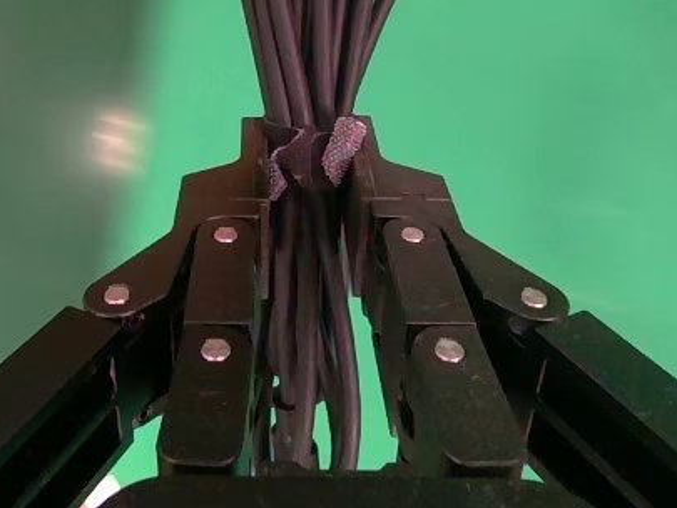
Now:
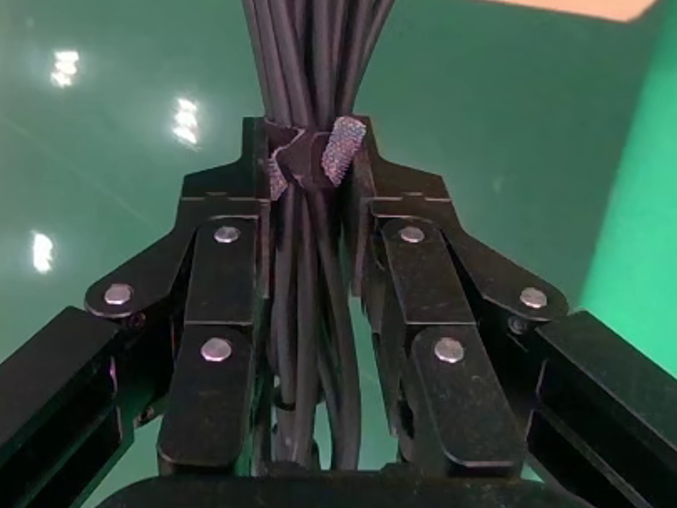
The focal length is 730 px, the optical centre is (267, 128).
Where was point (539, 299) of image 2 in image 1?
on the gripper
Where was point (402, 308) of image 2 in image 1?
on the gripper
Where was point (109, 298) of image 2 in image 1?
on the gripper
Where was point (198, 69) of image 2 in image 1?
out of view
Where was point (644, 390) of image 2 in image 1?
on the gripper
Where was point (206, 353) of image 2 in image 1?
on the gripper
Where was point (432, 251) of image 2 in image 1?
on the gripper
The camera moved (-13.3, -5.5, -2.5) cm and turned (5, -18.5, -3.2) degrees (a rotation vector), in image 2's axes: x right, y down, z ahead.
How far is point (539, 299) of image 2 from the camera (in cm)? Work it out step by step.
Match in image 1: it moves with the camera, so can't triangulate
Depth by eye ≈ 10.8 cm
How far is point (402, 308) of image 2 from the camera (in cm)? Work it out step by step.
Match in image 1: it moves with the camera, so can't triangulate
Depth by eye ≈ 10.3 cm
